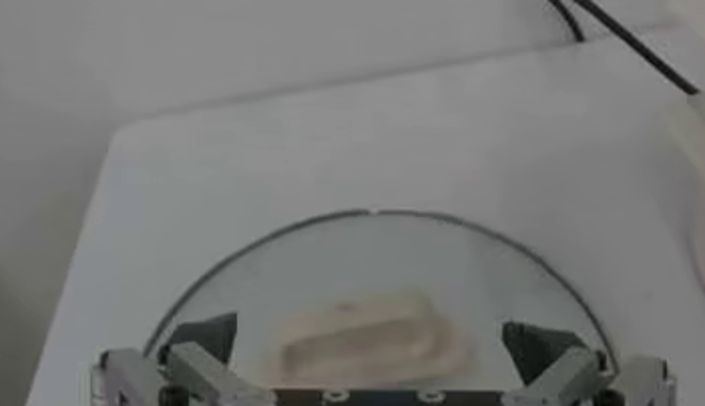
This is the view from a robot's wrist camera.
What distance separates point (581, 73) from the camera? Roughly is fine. 57 centimetres.
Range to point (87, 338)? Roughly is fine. 43 centimetres.
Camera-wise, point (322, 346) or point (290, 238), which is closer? Point (322, 346).
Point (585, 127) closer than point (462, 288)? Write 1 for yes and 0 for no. 0
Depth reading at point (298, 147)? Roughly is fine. 54 centimetres.
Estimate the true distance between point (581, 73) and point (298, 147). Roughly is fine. 25 centimetres.
